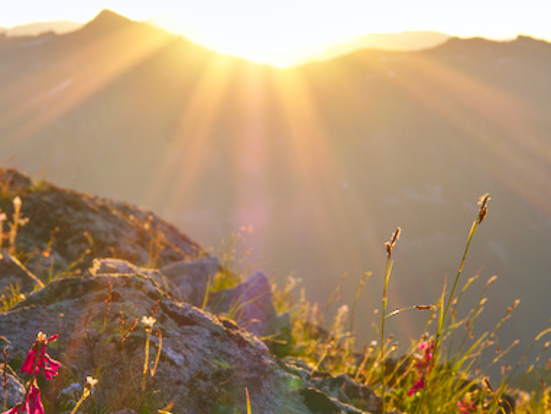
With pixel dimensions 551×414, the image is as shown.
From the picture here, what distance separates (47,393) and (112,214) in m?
6.34

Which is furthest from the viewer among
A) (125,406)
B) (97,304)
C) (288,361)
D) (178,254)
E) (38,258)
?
(178,254)

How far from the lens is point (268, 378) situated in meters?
3.55

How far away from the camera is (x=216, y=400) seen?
3258 mm

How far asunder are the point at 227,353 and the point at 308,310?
3.67 metres

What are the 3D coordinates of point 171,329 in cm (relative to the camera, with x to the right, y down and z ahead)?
(-62, 73, 350)

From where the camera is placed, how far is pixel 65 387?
9.41 feet

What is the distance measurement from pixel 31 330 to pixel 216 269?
11.3 ft

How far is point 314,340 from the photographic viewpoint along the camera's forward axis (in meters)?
5.90

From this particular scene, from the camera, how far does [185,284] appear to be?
19.9 ft

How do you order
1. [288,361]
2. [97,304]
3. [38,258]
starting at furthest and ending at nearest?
[38,258] → [288,361] → [97,304]

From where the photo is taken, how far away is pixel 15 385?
257 cm

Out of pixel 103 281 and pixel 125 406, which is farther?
pixel 103 281

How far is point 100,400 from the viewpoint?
292 centimetres

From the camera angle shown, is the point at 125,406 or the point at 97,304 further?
the point at 97,304

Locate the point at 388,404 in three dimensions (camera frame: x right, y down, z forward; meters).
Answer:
(0.84, 1.48, 4.45)

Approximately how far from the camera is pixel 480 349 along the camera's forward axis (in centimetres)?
468

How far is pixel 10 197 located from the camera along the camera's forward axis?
8.31 metres

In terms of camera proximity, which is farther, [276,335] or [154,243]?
[154,243]

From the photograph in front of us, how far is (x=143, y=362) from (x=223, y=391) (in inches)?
18.8

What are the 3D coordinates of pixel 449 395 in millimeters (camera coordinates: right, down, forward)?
(1402, 1534, 4815)

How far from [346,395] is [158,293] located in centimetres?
143

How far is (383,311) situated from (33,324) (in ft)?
6.84
